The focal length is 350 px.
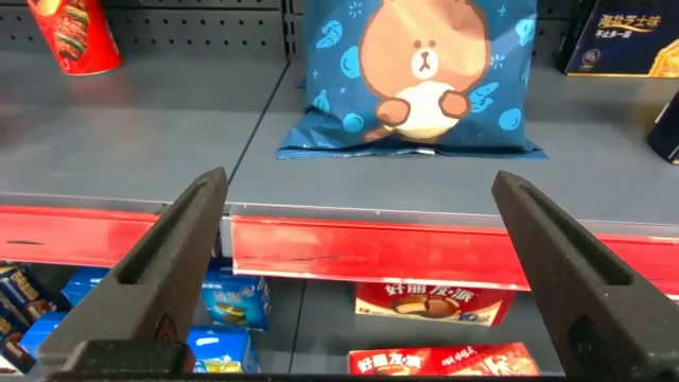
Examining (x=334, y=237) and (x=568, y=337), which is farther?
(x=334, y=237)

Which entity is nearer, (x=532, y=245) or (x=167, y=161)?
(x=532, y=245)

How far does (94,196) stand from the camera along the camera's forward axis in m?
0.247

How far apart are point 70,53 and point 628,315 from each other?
0.537m

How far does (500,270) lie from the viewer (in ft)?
0.778

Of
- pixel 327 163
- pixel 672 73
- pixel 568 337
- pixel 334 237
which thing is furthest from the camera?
pixel 672 73

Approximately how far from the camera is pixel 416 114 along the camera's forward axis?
27.7 cm

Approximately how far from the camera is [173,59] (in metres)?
0.463

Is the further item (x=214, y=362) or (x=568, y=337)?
(x=214, y=362)

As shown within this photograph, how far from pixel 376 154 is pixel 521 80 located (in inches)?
4.86

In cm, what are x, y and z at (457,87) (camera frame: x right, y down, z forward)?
(9.4, -8.1, 27.2)

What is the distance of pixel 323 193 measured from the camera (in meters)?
0.252

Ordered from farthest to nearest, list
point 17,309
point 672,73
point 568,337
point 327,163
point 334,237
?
point 17,309 > point 672,73 > point 327,163 > point 334,237 > point 568,337

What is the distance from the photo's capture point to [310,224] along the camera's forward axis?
23.8 centimetres

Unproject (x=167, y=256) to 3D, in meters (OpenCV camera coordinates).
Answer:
(-0.041, 0.016, 0.084)

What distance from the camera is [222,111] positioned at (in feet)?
1.152

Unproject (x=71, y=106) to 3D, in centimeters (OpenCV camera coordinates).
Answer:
(-27.8, -8.7, 35.8)

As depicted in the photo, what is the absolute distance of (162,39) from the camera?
1.524 ft

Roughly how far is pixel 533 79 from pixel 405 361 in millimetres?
400

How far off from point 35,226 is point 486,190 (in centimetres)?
32.8

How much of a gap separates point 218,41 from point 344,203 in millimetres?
346

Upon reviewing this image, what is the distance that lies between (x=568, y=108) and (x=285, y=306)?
0.538 meters

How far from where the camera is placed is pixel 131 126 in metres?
0.327
